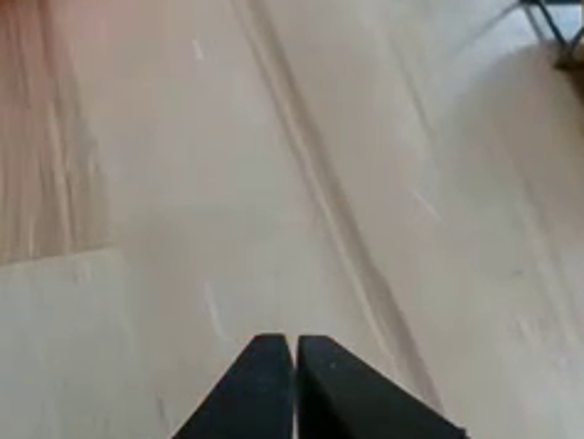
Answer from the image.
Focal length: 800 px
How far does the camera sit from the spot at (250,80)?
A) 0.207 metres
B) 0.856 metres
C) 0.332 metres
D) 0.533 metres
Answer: A)
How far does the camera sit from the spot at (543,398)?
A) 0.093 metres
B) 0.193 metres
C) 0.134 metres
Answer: B)
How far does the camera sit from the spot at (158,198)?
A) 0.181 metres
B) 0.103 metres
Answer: A)
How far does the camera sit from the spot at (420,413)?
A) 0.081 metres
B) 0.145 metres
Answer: A)
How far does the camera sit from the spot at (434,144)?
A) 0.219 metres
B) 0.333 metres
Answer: A)
